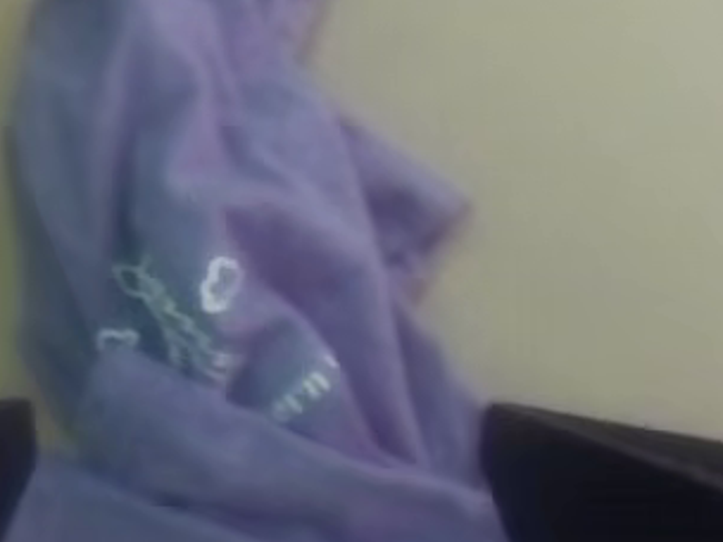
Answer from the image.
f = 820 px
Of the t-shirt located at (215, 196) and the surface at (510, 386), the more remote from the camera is the surface at (510, 386).
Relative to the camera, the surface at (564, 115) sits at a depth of 31 cm.
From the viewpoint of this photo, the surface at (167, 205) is 23 cm away.
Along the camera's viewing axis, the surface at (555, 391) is 27 cm out.
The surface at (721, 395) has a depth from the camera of 27 cm.
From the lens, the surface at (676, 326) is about 28 cm away.
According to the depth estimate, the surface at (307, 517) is 24 cm from the camera.
